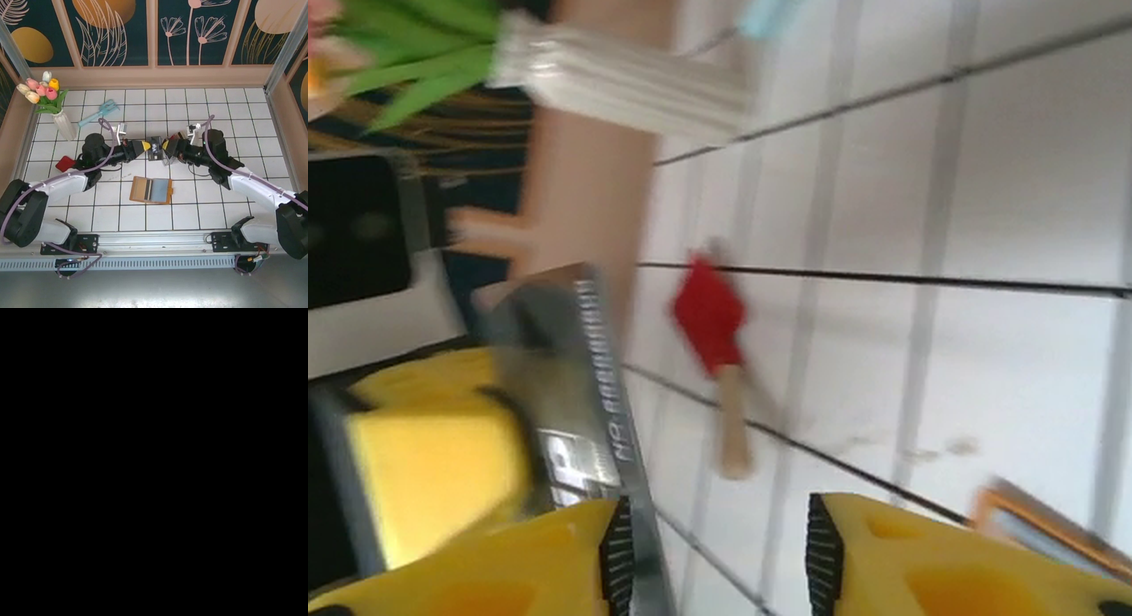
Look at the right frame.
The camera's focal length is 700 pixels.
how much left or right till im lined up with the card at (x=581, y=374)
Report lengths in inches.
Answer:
0.8 in left
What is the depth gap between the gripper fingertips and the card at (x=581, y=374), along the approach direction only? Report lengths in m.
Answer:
about 0.020 m
